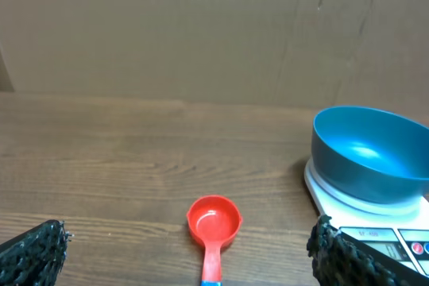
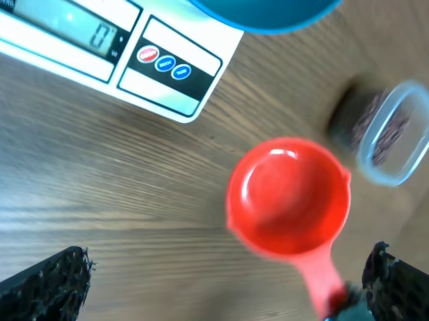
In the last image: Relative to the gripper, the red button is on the left.
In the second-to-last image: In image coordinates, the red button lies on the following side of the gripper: right.
